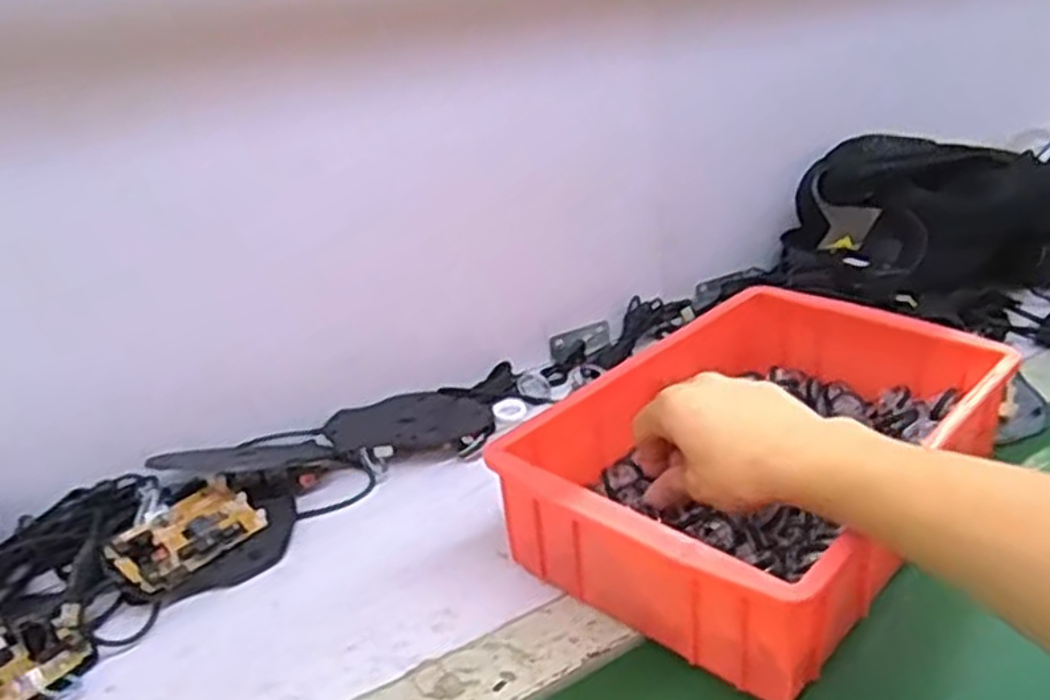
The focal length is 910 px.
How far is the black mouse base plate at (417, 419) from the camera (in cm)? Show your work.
Opposite edges: (321, 434), (492, 410)
Physical size ≈ 12.4 cm
Size in pixels = √((492 - 321)² + (434 - 410)²) = 173 px
Distance = focal length · physical size / size in pixels = 910 · 12.4 / 173 = 65.2 cm
